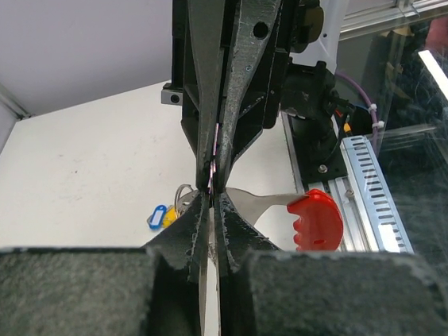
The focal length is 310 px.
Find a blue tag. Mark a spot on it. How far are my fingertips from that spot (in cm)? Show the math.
Where the fingertips would meet: pixel (214, 195), depth ≈ 14.9 cm
Blue tag: pixel (158, 216), depth ≈ 52.9 cm
Ahead = object depth - fingertip depth = 52.9 - 14.9 = 38.0 cm
Right of the fingertips ≈ -9.4 cm
Down from the fingertips ≈ 8.1 cm
Straight-line distance = √(ahead² + right² + down²) = √(38.0² + (-9.4)² + 8.1²) = 40.0 cm
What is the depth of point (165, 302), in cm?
3.9
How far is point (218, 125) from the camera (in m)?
0.14
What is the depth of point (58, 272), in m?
0.03
